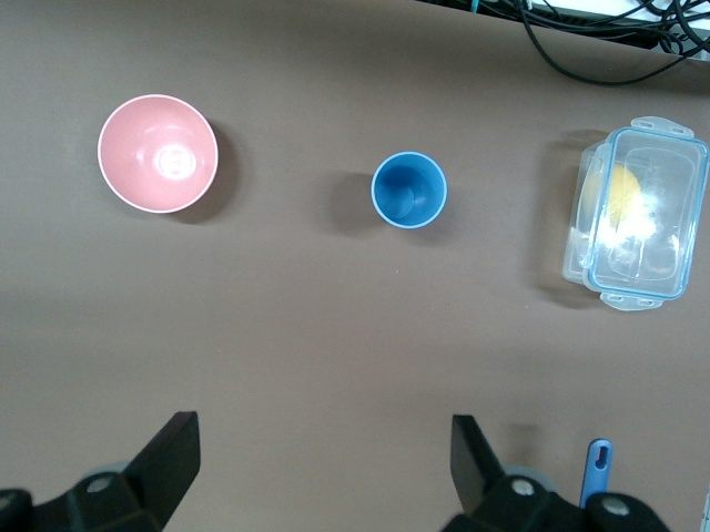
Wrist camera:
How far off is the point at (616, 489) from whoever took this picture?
about 62.2 cm

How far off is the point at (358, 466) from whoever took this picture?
about 59.2 cm

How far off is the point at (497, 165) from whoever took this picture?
about 57.8 cm

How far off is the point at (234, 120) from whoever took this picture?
about 54.8 cm

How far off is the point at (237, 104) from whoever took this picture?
about 54.7 cm

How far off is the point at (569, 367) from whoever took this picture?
about 60.5 cm

